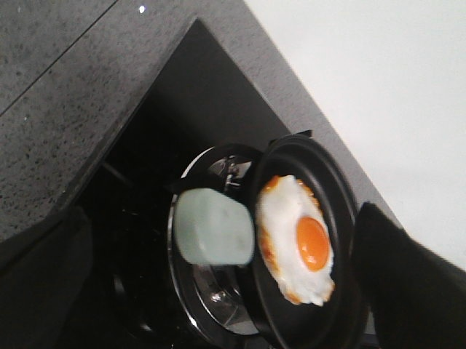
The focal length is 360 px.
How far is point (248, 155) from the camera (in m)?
0.321
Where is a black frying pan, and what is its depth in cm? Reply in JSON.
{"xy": [333, 325], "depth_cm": 28.5}
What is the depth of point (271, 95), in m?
0.446
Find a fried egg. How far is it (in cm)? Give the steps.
Location: (295, 246)
Endpoints: (278, 176), (309, 302)
Apparent size = sqrt((309 - 278)**2 + (302 - 176)**2) = 130 px
Actual size ~ 9.6 cm
Distance = focal length * actual size / apparent size = 360 * 9.6 / 130 = 26.6 cm
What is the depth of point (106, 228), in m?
0.238
